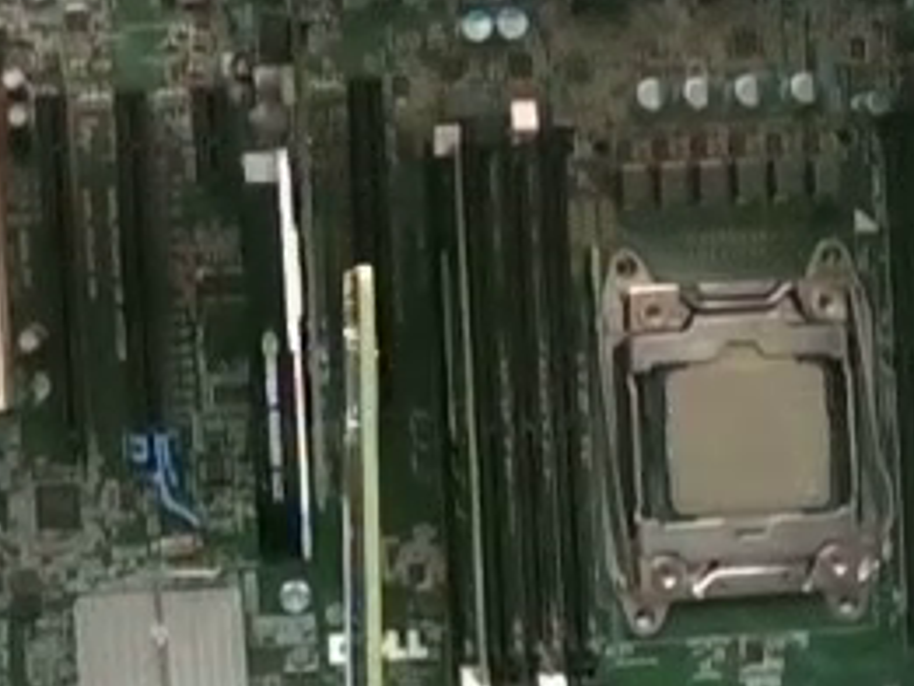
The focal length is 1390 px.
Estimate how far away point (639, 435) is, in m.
0.367
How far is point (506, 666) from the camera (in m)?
0.366
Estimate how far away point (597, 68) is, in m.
0.372
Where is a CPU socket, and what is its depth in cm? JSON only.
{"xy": [744, 393], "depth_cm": 36.7}
